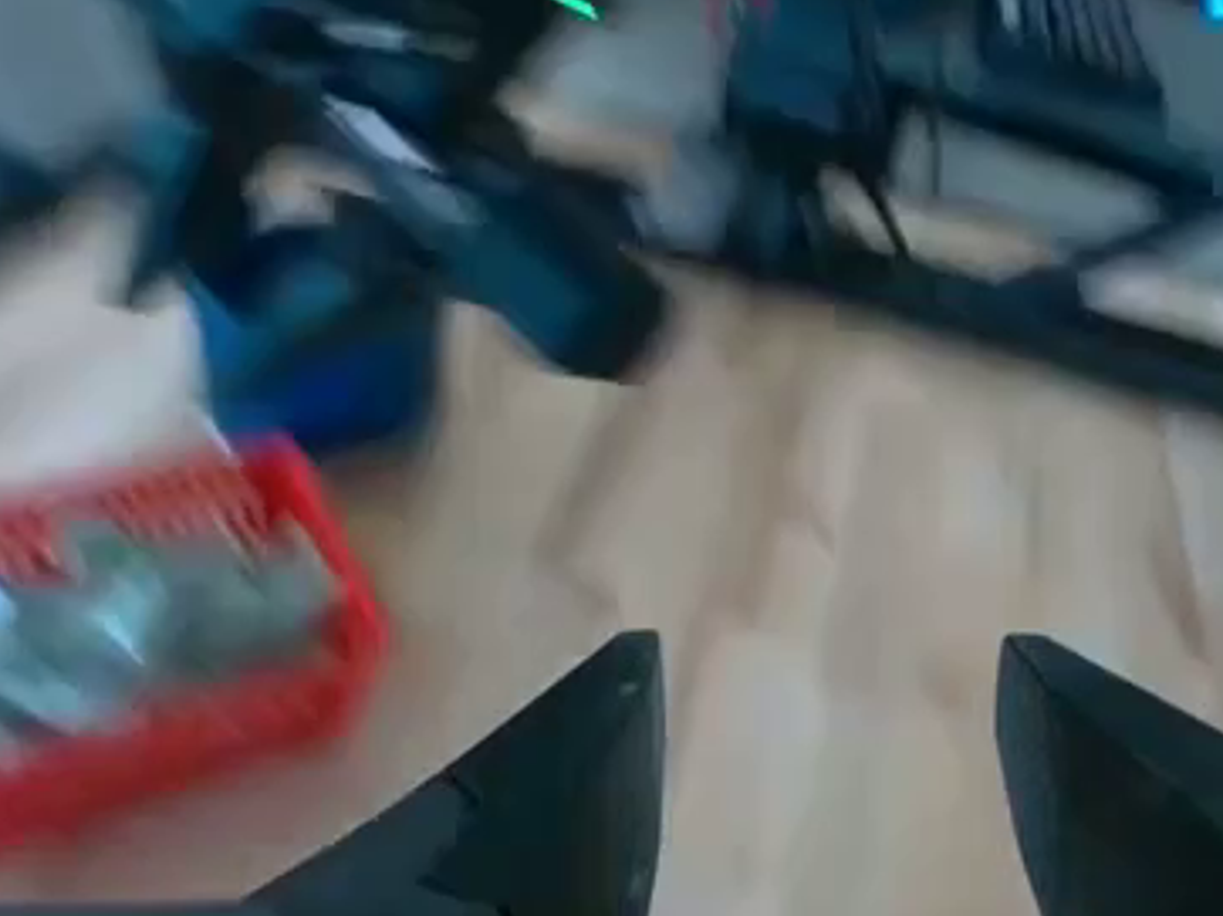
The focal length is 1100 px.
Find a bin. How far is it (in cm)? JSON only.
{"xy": [89, 667], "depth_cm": 32.9}
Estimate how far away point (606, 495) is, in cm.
50.3
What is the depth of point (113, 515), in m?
0.385
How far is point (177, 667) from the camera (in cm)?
35.0
